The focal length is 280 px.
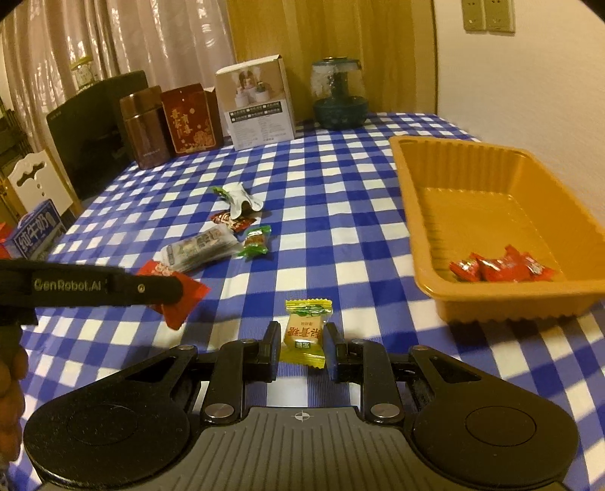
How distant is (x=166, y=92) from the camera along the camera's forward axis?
490 millimetres

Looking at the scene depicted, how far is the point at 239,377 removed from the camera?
2.79 inches

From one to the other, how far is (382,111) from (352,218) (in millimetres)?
502

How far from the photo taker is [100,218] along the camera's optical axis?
0.432 meters

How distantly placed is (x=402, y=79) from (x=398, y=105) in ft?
0.251

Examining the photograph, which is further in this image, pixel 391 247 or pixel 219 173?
pixel 219 173

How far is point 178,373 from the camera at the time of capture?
70 mm

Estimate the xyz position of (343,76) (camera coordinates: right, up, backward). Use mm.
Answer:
(87, 378, -486)

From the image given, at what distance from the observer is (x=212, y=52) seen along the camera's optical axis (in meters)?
1.127

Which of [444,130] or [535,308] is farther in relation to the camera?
[444,130]

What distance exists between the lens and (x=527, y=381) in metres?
0.139

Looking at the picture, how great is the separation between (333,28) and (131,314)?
696 mm

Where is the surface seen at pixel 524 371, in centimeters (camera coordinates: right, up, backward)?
(16.2, -8.0, -14.5)

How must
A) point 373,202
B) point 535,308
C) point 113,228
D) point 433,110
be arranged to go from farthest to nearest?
point 433,110
point 113,228
point 373,202
point 535,308

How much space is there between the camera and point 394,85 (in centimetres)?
59.5

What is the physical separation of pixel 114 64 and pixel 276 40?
125.7 cm

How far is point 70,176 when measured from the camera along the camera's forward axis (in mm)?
747

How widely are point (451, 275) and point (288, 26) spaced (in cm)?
63.7

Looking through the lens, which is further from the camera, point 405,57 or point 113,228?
point 405,57

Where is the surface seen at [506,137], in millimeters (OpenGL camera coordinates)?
(383, 231, -387)

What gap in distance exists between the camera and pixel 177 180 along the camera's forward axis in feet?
1.613

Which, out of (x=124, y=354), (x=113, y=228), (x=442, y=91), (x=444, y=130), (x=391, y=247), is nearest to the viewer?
(x=124, y=354)

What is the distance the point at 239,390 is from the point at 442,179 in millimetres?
363
